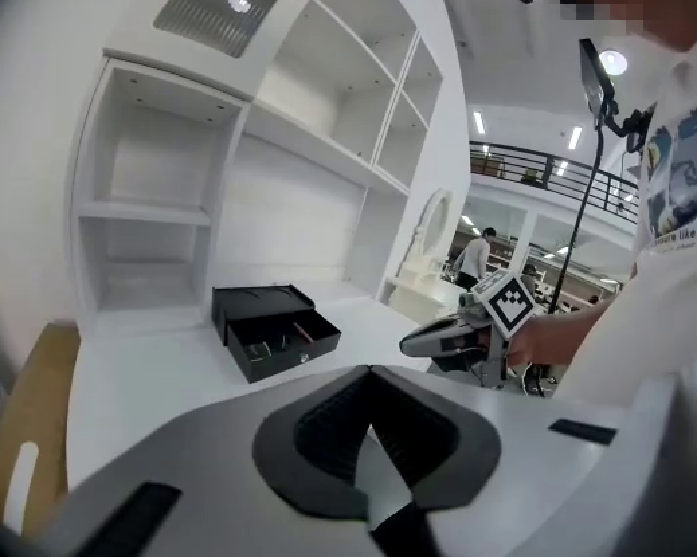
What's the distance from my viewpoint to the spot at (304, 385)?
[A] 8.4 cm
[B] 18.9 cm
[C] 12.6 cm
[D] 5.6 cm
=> A
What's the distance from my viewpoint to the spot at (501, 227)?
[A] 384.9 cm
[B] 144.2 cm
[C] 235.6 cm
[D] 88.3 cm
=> A
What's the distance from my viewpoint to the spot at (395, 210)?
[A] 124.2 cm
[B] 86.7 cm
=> B
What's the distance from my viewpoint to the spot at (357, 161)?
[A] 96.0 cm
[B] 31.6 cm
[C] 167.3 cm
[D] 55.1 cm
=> D
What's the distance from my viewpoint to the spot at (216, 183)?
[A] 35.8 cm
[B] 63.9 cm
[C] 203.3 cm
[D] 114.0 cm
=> A
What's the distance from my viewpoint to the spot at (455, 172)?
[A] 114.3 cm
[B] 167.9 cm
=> B
